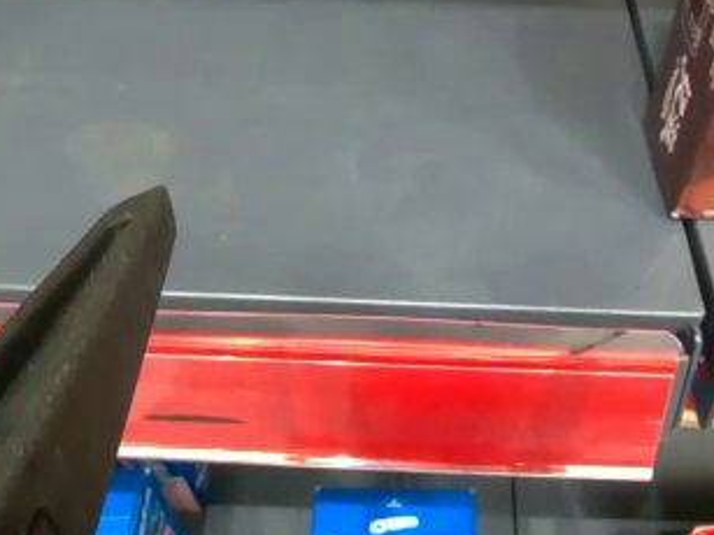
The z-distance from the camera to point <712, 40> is 6.9 in.
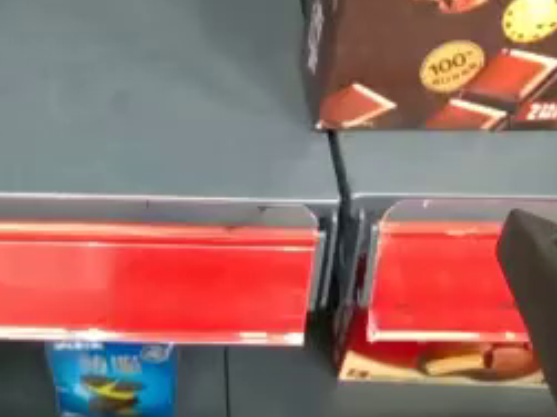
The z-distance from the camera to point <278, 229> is 9.0 in.
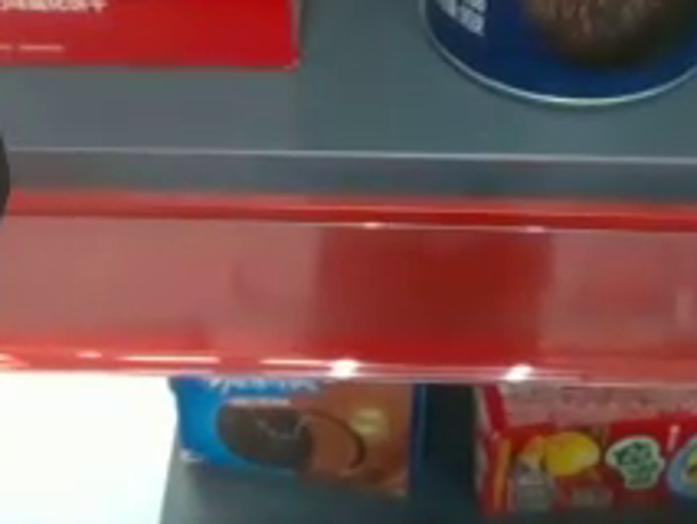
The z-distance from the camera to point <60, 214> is 8.6 in.
